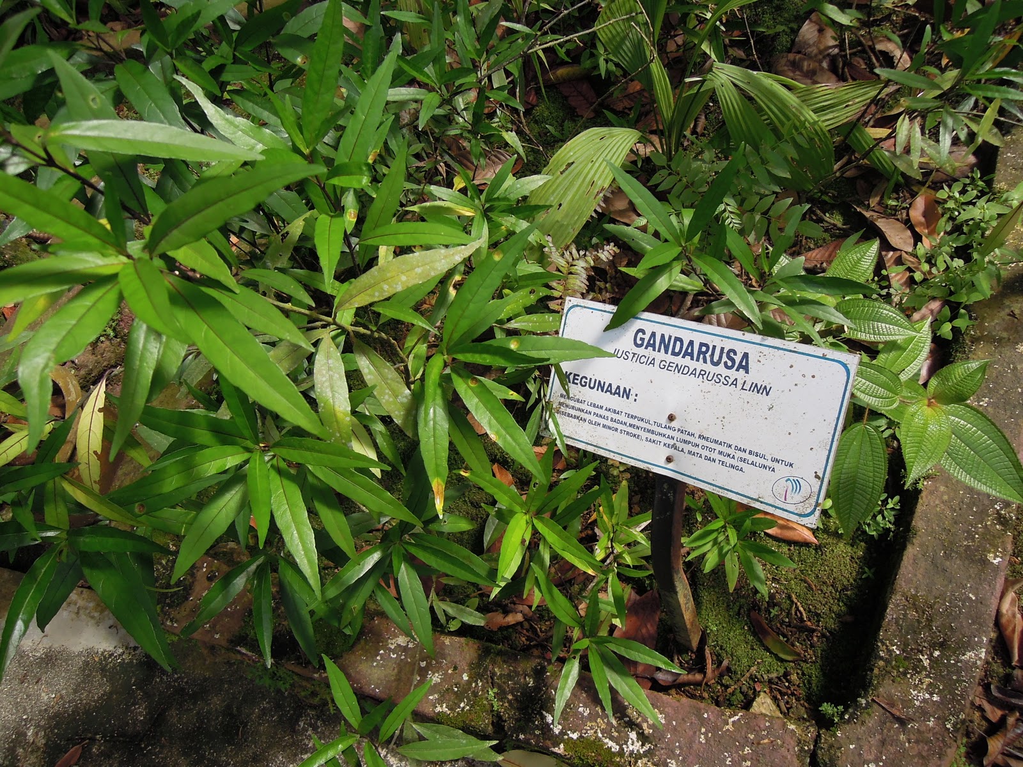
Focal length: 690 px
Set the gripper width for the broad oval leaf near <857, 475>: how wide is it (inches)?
2.0
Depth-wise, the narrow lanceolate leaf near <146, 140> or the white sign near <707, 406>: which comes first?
narrow lanceolate leaf
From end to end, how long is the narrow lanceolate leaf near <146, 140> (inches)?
5.0
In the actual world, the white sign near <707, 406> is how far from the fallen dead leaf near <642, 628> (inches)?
16.3
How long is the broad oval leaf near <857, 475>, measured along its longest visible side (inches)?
4.5
